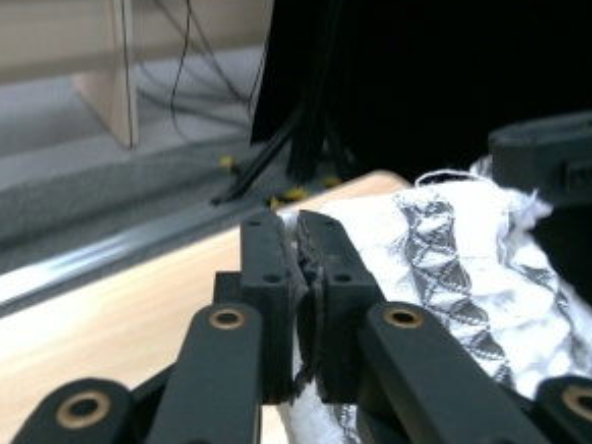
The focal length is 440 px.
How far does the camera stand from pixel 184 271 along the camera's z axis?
0.430 meters

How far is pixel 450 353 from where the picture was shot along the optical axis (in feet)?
0.210

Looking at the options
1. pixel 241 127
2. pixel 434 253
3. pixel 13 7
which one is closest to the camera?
pixel 434 253

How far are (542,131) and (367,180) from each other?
450 millimetres

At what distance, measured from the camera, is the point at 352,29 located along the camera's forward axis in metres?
1.283

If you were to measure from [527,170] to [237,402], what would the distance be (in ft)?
0.427

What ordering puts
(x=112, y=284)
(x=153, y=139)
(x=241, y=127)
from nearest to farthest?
1. (x=112, y=284)
2. (x=153, y=139)
3. (x=241, y=127)

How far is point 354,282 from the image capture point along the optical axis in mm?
77

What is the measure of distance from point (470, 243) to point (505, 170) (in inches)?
1.38

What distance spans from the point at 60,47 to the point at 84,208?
49.2cm

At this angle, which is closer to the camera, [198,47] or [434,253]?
[434,253]

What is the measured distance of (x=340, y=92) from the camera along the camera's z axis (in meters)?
1.410

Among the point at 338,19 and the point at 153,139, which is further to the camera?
the point at 153,139

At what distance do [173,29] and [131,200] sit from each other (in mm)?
599

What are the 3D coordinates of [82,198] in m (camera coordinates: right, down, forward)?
(-0.688, -0.075, 1.360)

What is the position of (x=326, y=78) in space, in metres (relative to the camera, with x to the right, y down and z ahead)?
(0.089, -0.433, 1.341)

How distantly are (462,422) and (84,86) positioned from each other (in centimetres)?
199.2

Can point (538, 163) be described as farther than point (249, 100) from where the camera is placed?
No

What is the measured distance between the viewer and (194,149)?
167.9 centimetres

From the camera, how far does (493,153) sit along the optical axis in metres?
0.155

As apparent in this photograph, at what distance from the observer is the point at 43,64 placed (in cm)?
125.7

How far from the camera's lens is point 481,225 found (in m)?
0.136

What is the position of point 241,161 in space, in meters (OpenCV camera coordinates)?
(-0.212, -0.230, 1.677)
